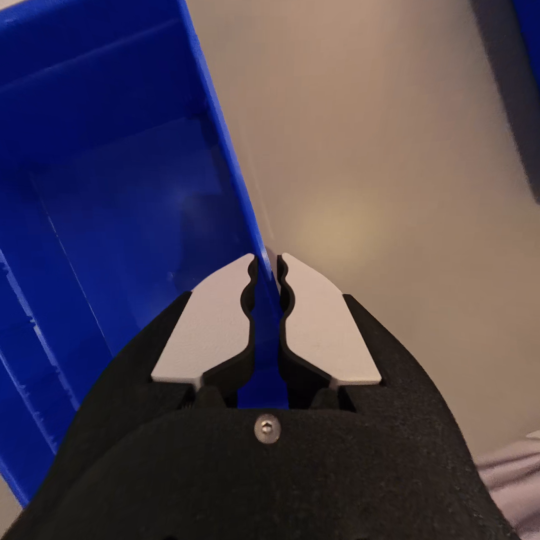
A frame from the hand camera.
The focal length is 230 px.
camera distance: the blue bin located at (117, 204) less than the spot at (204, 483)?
no

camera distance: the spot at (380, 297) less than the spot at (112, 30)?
no

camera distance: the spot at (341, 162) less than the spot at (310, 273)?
no

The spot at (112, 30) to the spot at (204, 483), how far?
19.4 cm

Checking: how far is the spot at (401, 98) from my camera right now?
19.4 cm

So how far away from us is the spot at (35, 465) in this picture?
16.1 cm

